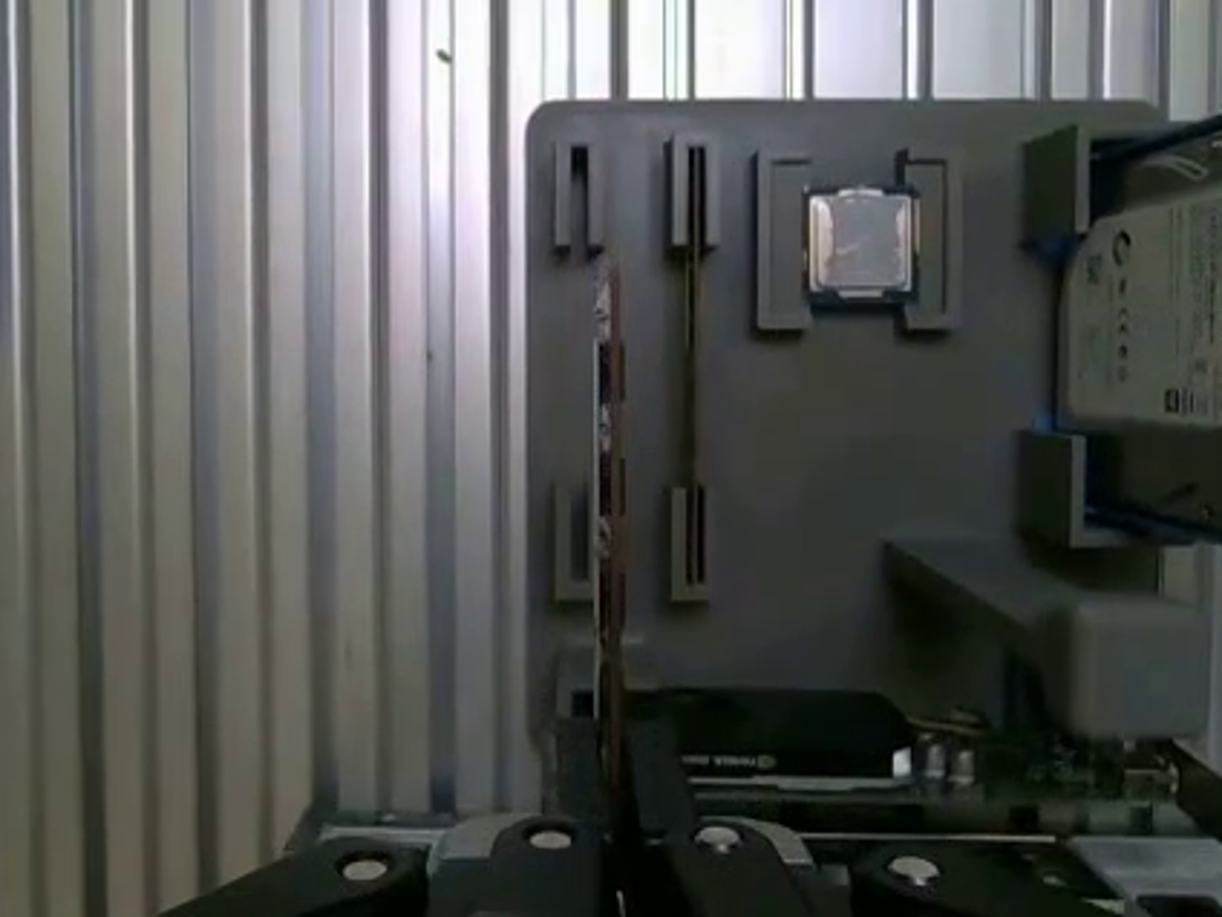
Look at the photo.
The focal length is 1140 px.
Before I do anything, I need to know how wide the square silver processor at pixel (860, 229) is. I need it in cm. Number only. 3.4
